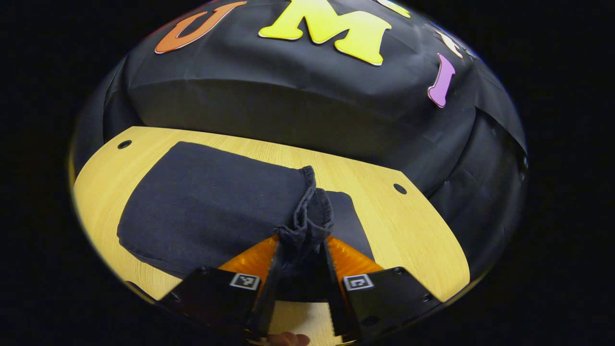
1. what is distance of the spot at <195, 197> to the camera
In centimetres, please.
16.7 cm
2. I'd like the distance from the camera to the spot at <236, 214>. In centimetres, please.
17.4 cm
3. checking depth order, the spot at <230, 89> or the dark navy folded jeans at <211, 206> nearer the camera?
the dark navy folded jeans at <211, 206>
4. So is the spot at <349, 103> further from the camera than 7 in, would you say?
yes
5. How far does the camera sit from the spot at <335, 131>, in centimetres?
40.1 cm
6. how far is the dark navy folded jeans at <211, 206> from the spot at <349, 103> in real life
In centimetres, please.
38.1 cm
